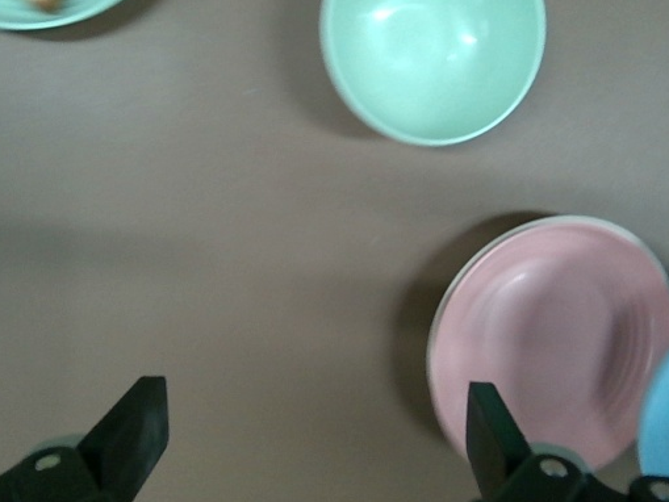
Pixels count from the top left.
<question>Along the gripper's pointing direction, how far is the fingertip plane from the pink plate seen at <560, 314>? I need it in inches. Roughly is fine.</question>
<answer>Approximately 9 inches.</answer>
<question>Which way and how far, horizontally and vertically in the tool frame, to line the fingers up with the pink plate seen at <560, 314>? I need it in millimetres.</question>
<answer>The gripper should go 171 millimetres right and 33 millimetres down.</answer>
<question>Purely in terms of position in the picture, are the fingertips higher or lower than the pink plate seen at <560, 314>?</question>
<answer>In the picture, the fingertips appear lower than the pink plate seen at <560, 314>.</answer>
